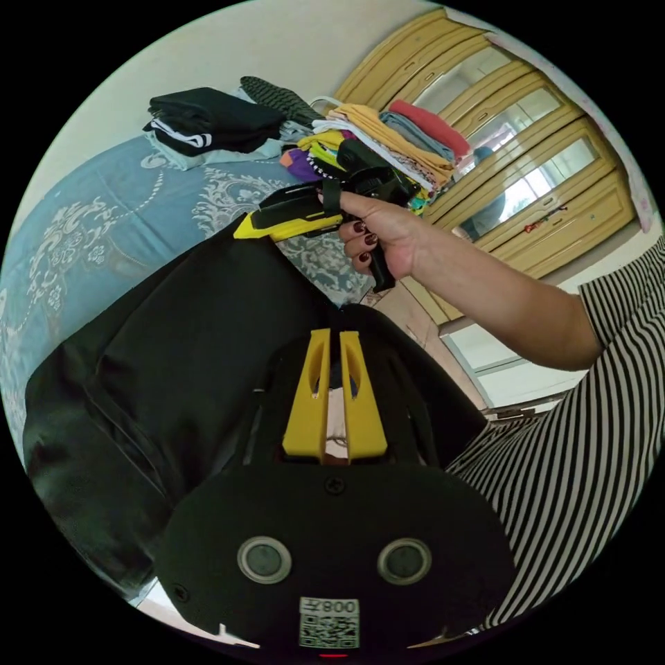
The depth of the point at (435, 332) is 201cm.
The depth of the point at (411, 354) is 38cm.
The depth of the point at (494, 246) is 121cm.
The depth of the point at (492, 370) is 191cm.
The depth of the point at (463, 339) is 188cm.
The depth of the point at (375, 451) is 6cm.
Taking depth into account, the point at (463, 339) and the point at (435, 332) are 33cm apart.
As far as I can tell, the point at (269, 178) is 48cm from the camera.
